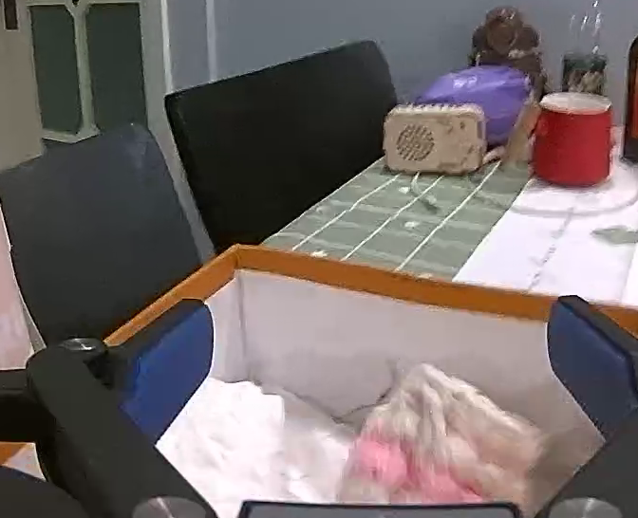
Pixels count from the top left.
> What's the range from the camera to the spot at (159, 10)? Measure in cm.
122.7
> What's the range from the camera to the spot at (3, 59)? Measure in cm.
168.8
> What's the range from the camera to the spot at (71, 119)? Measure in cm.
165.5
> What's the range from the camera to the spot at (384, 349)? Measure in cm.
34.4
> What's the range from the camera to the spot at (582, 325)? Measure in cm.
12.5
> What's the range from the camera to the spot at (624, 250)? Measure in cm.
58.8
